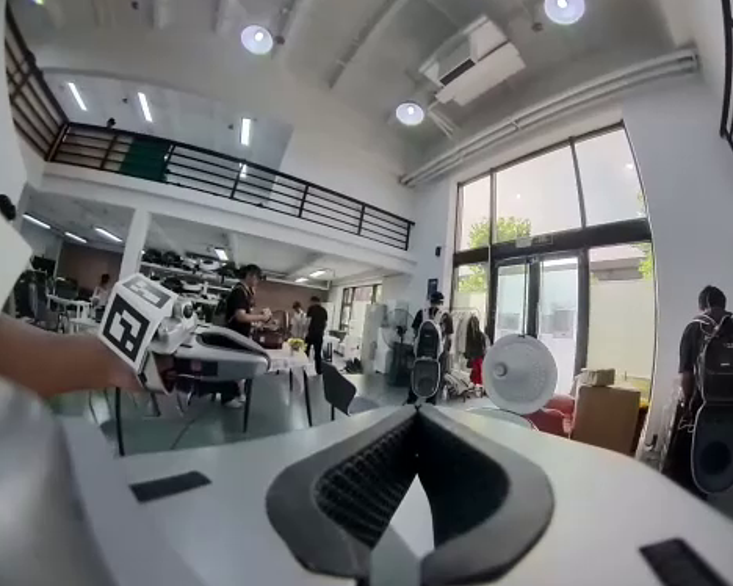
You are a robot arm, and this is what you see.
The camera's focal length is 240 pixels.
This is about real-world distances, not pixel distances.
[request] How far from the point at (442,107) is the point at (599,101)?
[reply] 3.01m
[request] The point at (220,240) or the point at (442,107), farther from camera?
[reply] The point at (220,240)
[request] Which is the closer of the two, the point at (227,113) or the point at (610,204)?
[reply] The point at (610,204)
[request] Could you tell me how far apart the point at (220,240) and the point at (254,193) really are?
[reply] 1.72m
[request] What distance is there between the point at (610,204) and the point at (227,113)?
[reply] 7.56m
[request] Which lies at a shorter distance from the camera: the point at (389,177) or the point at (599,101)?
[reply] The point at (599,101)
